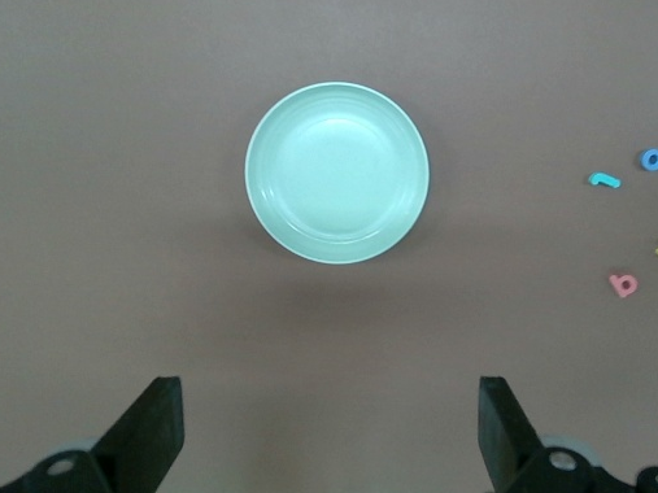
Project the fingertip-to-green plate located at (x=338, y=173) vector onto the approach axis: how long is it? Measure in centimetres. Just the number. 40.4
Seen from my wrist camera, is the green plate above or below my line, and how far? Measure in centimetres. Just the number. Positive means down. -5.4
